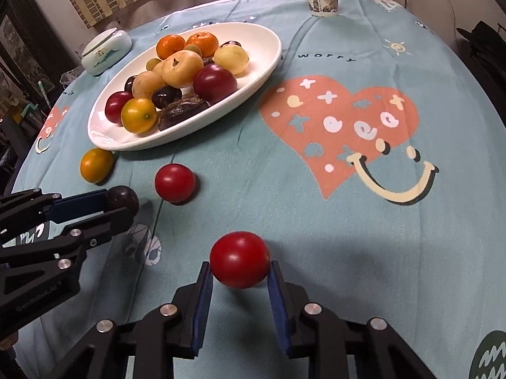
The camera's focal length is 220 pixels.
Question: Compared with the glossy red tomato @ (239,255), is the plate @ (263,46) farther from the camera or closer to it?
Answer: farther

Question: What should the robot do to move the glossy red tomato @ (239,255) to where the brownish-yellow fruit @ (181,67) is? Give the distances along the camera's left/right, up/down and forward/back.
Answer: left by 0.056 m, up by 0.159 m, forward by 0.064 m

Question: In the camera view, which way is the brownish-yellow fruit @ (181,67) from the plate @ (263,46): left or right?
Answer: left

